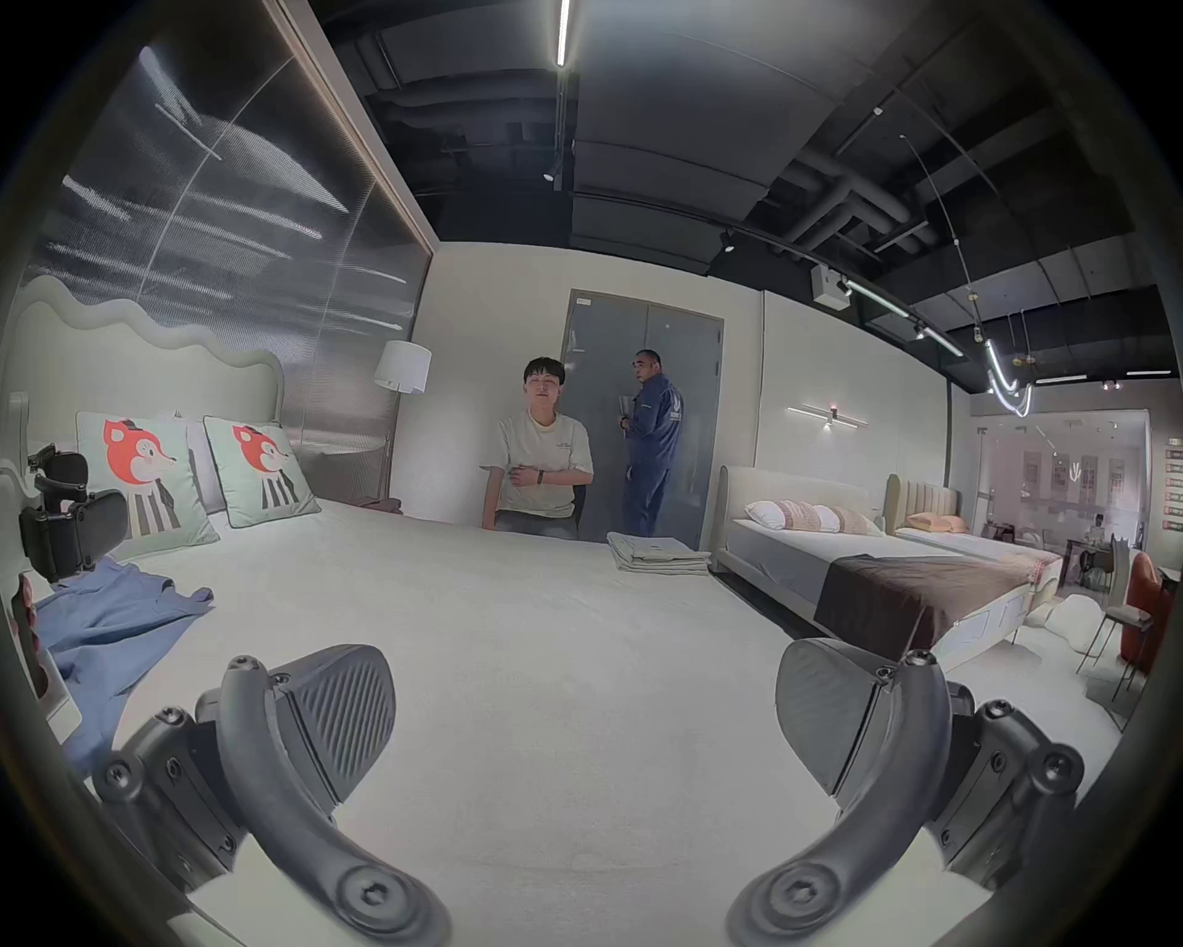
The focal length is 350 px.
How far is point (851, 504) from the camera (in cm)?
288.6
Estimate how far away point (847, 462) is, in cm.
309.8
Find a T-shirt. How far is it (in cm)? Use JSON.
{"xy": [561, 445], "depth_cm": 150.3}
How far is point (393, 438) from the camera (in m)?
2.68
